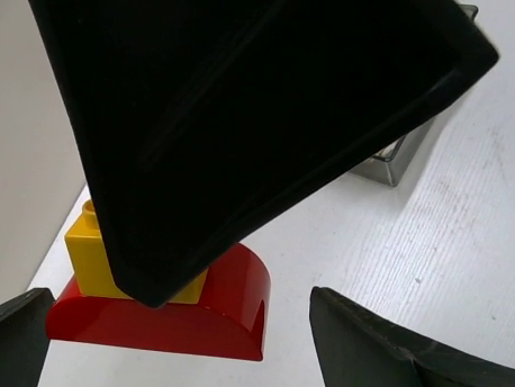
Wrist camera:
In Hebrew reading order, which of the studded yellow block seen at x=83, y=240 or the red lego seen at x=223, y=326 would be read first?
the red lego
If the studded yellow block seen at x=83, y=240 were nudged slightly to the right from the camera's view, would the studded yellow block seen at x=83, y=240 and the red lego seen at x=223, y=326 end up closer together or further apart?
closer together
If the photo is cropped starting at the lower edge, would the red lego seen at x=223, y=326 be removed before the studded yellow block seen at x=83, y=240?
yes
